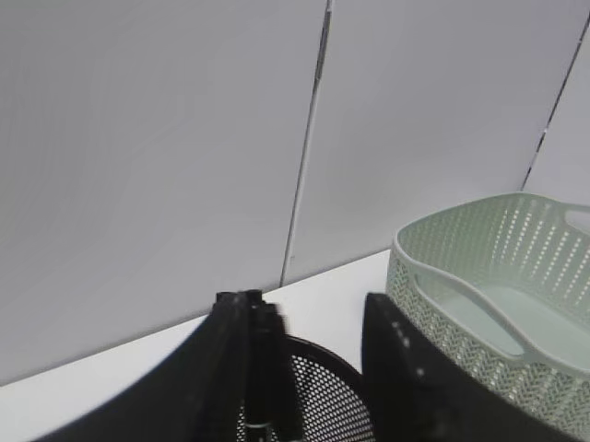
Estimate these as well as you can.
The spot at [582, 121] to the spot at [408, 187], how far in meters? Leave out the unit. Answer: 0.257
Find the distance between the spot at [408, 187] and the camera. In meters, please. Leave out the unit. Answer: 0.440
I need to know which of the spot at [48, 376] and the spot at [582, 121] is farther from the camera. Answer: spot at [582, 121]
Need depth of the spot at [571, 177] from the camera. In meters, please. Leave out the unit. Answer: 0.557
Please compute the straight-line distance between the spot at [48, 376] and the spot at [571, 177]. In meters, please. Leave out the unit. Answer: 0.577
